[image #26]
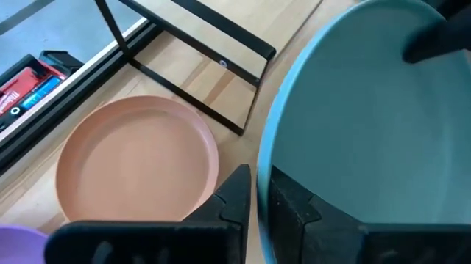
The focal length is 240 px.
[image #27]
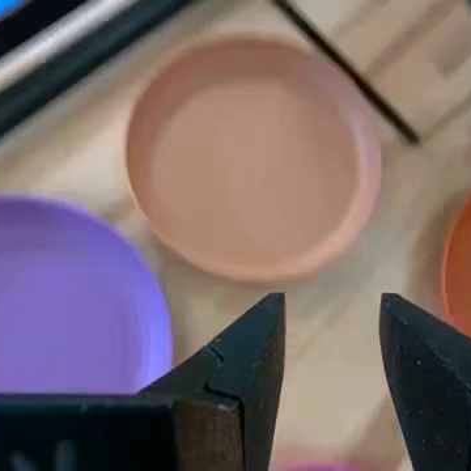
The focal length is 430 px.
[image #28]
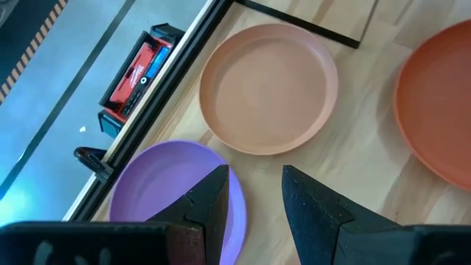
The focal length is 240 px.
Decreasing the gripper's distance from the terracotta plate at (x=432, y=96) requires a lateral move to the right.
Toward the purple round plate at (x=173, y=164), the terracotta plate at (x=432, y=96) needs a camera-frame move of 31.7 centimeters left, 8.7 centimeters down and 6.4 centimeters forward.
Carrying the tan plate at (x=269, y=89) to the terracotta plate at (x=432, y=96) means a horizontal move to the right in the frame.
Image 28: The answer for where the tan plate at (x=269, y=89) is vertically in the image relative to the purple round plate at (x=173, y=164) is up.
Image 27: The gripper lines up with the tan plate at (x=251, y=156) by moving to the left.
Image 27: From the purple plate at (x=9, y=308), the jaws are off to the right as seen in the photo.
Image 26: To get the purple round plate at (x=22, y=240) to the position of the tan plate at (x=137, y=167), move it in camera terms 9.8 centimeters right, 6.9 centimeters up and 5.6 centimeters forward.
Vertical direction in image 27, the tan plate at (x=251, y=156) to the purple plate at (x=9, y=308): down.
